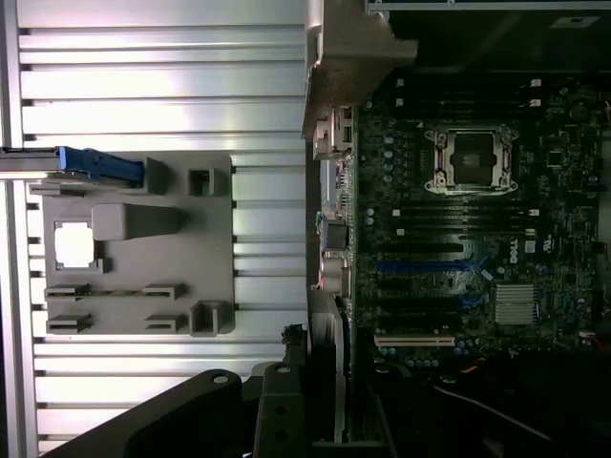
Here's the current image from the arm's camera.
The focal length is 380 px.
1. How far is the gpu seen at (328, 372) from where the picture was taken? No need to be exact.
Around 12 cm.
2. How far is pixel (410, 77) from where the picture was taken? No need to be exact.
Around 40 cm.
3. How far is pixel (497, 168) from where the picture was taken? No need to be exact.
Around 40 cm.
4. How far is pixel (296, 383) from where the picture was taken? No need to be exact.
Around 10 cm.
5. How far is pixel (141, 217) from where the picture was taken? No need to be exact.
Around 33 cm.
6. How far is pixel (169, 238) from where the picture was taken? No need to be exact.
Around 43 cm.
